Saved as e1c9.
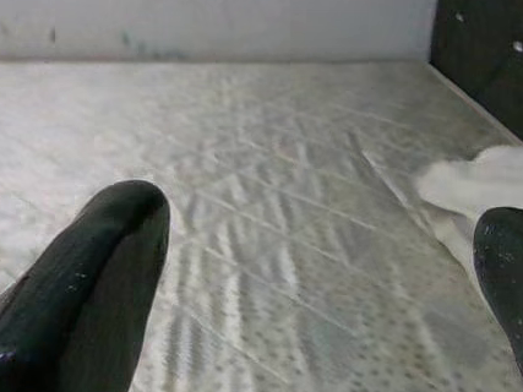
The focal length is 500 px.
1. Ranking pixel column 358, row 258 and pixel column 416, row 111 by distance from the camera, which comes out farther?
pixel column 416, row 111
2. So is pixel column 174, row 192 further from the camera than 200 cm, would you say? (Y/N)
N
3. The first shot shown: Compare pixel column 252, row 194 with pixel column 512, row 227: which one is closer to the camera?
pixel column 512, row 227
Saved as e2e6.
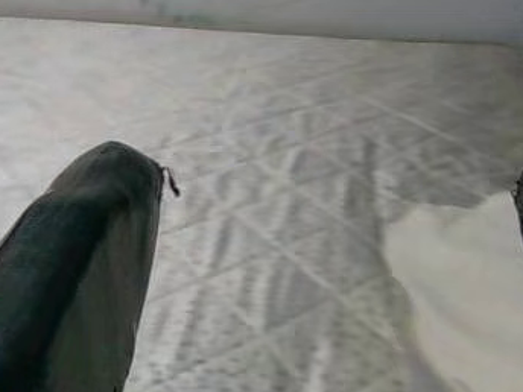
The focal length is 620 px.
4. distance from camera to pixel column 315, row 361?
57.1 cm
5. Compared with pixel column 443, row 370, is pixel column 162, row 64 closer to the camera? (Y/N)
N
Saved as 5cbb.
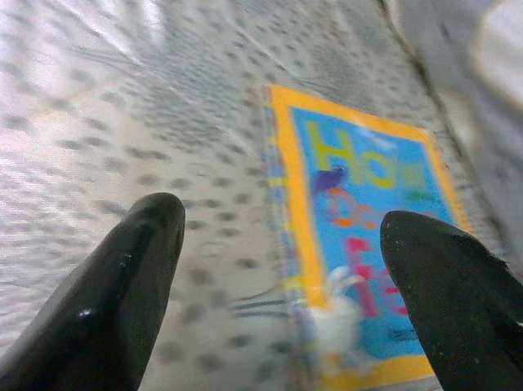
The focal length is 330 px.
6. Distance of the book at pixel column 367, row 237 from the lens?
18.8 cm
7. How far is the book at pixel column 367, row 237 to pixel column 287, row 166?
6.2 cm
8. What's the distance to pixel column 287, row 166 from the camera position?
19.2 cm
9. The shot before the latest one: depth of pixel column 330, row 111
99.3 cm
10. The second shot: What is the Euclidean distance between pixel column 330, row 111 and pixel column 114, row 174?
92.6 cm
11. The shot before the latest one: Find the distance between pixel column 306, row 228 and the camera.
73.4 cm
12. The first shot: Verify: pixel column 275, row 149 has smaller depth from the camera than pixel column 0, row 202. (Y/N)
N
